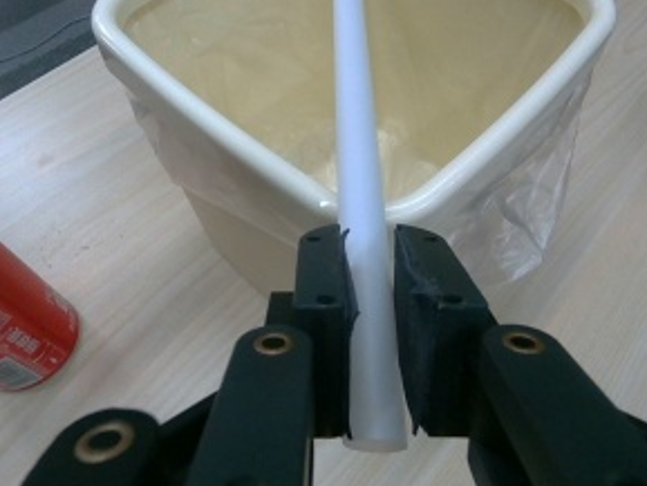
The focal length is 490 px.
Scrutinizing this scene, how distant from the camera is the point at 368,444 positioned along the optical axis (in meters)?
0.085

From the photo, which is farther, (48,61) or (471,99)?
(48,61)

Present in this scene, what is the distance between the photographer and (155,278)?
292 millimetres

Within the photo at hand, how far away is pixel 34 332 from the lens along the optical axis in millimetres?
232

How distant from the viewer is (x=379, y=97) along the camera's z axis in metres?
0.314

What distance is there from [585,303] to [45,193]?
0.350m

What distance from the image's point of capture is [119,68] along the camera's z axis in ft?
0.569

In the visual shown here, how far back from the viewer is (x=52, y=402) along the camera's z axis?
0.255 meters

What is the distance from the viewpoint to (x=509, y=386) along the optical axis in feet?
0.199

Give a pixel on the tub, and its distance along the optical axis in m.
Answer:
(249, 155), 0.145 m

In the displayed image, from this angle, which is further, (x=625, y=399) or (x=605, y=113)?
(x=605, y=113)

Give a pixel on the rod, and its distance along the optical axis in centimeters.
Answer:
(366, 169), 12.6 centimeters

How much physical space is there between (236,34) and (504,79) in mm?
138

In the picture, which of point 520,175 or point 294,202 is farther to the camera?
point 520,175

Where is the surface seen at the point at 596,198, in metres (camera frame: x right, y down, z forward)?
(0.180, -0.030, 0.315)

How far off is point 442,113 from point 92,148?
0.808ft

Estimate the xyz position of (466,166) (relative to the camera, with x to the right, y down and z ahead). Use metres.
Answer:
(0.042, -0.022, 0.142)

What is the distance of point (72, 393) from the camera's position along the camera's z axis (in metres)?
0.257

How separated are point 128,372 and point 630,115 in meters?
0.382
